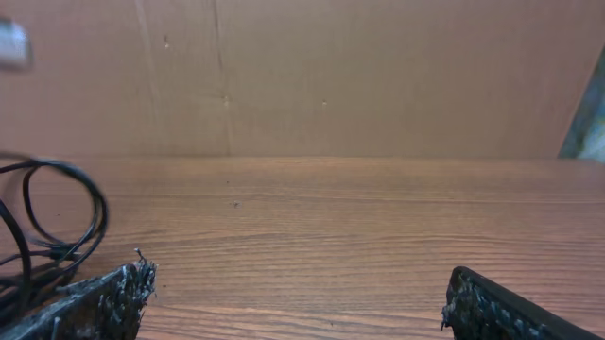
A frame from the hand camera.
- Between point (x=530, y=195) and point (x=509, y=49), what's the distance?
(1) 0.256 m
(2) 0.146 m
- 1
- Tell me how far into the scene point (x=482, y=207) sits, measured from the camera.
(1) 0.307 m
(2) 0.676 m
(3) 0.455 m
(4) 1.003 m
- 3
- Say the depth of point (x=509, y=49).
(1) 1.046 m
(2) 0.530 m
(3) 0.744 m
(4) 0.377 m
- 2
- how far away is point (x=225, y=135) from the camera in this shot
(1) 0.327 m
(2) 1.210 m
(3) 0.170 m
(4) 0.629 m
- 4
